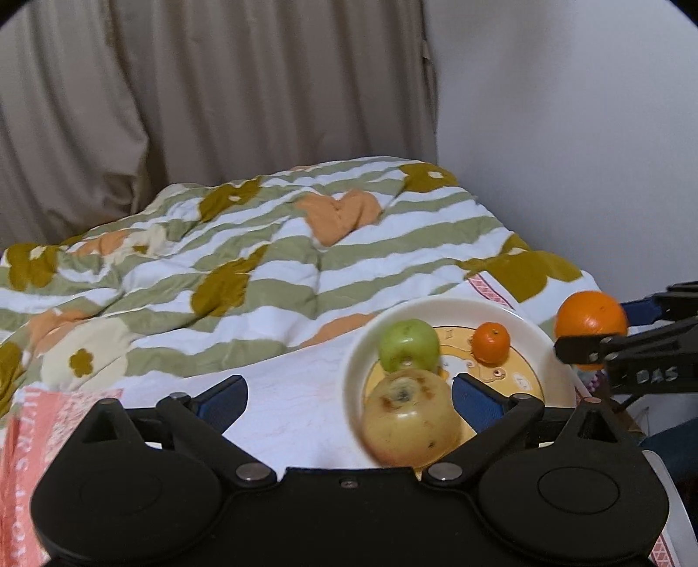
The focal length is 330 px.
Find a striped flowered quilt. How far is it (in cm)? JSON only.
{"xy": [236, 274], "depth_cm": 67.3}
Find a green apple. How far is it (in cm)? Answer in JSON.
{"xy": [408, 343], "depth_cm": 25.4}
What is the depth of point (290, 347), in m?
0.541
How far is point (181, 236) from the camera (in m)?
0.876
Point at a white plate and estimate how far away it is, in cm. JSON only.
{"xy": [556, 377], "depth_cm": 24.1}
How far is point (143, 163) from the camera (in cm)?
91.8
